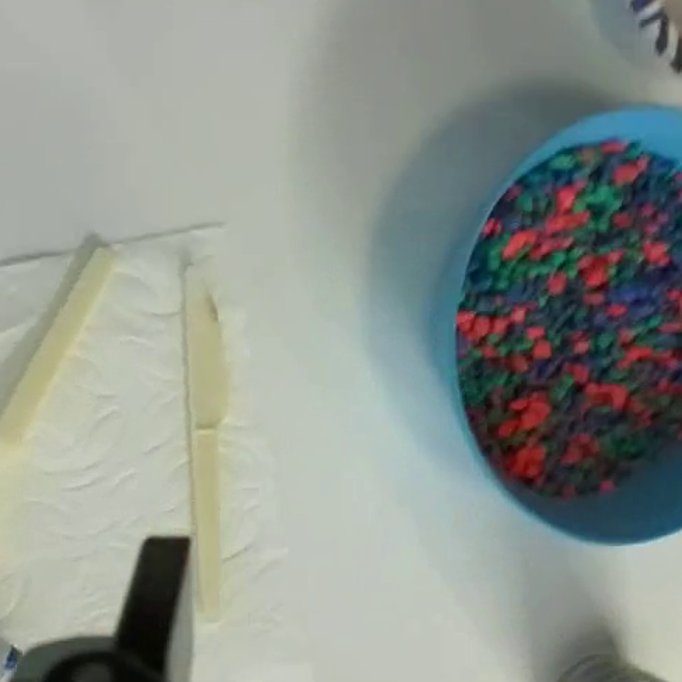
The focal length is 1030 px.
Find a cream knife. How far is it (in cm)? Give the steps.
Location: (203, 350)
Endpoints: (203, 271), (215, 616)
Apparent span = √((215 - 203)² + (616 - 271)²) = 345 px
Real span ≈ 14.2 cm
Depth = focal length × real span / apparent span = 1030 × 14.2 / 345 = 42.4 cm
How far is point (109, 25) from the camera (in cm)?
38.2
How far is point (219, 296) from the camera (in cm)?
41.2
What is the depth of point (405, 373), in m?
0.447
